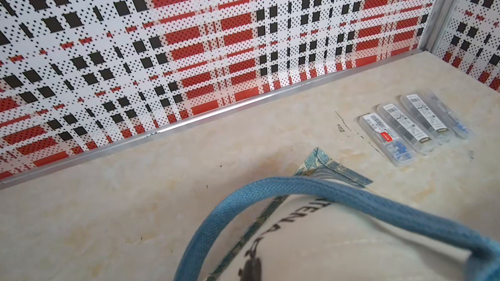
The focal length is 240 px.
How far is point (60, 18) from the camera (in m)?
0.398
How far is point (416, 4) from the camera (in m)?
0.641
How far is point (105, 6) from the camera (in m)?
0.411
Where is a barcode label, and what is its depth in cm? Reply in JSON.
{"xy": [414, 129], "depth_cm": 47.3}
